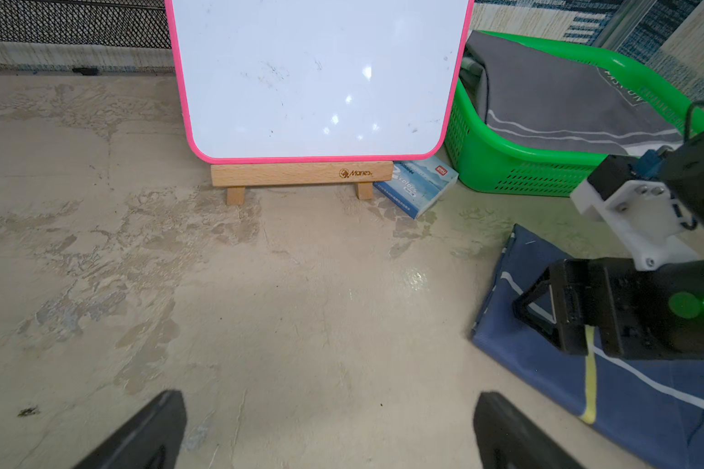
Input: To center the navy cloth near (664, 427) on the gripper's axis, what sideways and vertical motion is required?
A. left by 0.289 m / up by 0.174 m
B. right by 0.289 m / up by 0.174 m
C. left by 0.289 m / down by 0.174 m
D. right by 0.289 m / down by 0.174 m
Output: D
Input: What's the remaining forward stroke to the blue book near (421, 180)?
A. 0.865 m
B. 0.517 m
C. 0.310 m
Output: C
Input: right shift needed to reach the blue book near (421, 180)?
A. Yes
B. No
Output: A
Input: how far sideways is the basket near (497, 165) from the tool tip
A. right by 0.191 m
B. left by 0.191 m
Output: A
Input: Along the gripper's axis, how far is the navy cloth near (664, 427) ahead of the jaws?
A. 0.104 m
B. 0.157 m
Output: A
